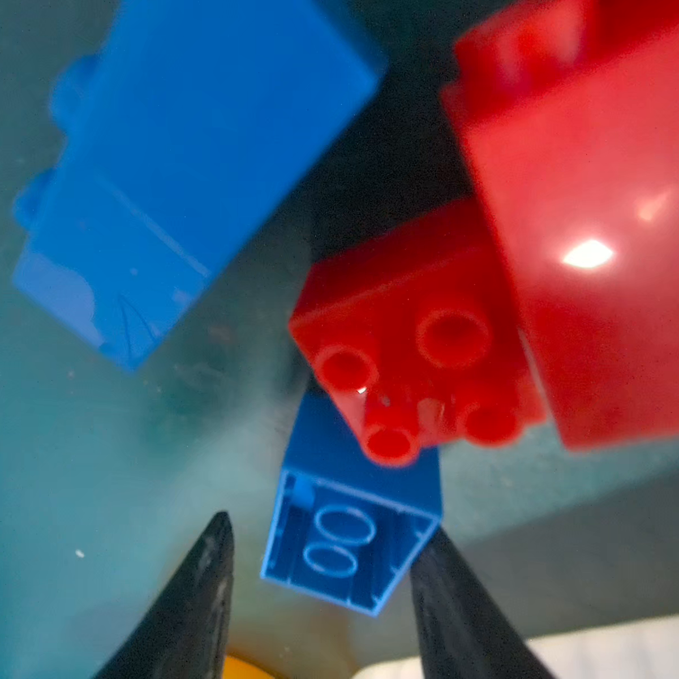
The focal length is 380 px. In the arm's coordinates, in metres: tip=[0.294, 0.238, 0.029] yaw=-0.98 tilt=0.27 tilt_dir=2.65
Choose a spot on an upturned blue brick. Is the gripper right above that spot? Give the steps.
Upturned blue brick: pixel (346, 552)
Where the gripper would land: (308, 528)
Offset right in the image ≈ 0.010 m
Offset up in the image ≈ 0.008 m, after correcting for the viewing angle (in raw pixels, the point is below the landing spot)
Image right, in the arm's axes = (cos(yaw), sin(yaw)) = (cos(-0.98), sin(-0.98)) = (0.557, -0.830)
Image up, in the arm's axes = (-sin(yaw), cos(yaw)) = (0.830, 0.557)
Move = offset right × image right + offset up × image up = 0.010 × (0.557, -0.830) + 0.008 × (0.830, 0.557) = (0.012, -0.004) m
Goal = tip + move = (0.294, 0.238) + (0.012, -0.004) = (0.306, 0.234) m
Distance to move = √(0.012² + (-0.004)²) = 0.013 m
Lined up (within 0.02 m)? 0.013 < 0.02, so yes
